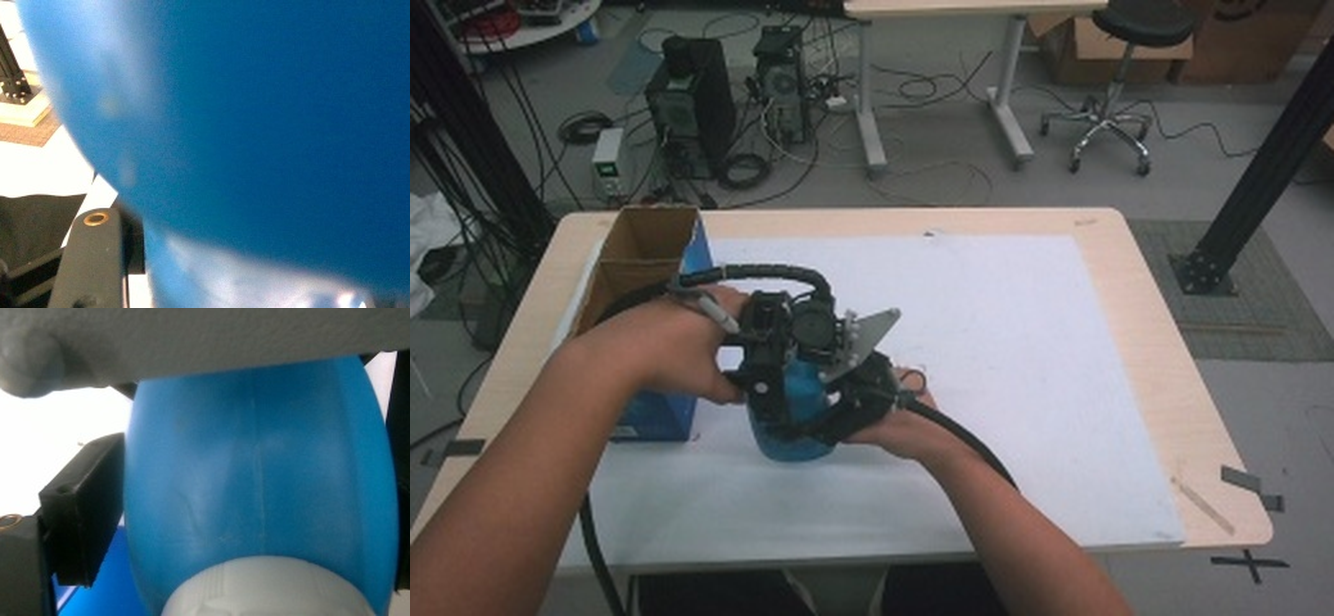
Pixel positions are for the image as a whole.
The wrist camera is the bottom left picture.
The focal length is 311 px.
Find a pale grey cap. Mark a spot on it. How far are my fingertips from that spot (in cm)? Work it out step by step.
Where the fingertips would meet: at (224, 465), depth ≈ 11.4 cm
Pale grey cap: at (266, 595), depth ≈ 5.0 cm
Forward = object depth - fingertip depth = 5.0 - 11.4 = -6.4 cm
Right of the fingertips ≈ 0.2 cm
Down from the fingertips ≈ 1.7 cm
Total distance = √(forward² + right² + down²) = √((-6.4)² + 0.2² + 1.7²) = 6.6 cm
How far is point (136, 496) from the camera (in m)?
0.067
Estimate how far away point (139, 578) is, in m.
0.069
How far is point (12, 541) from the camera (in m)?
0.061
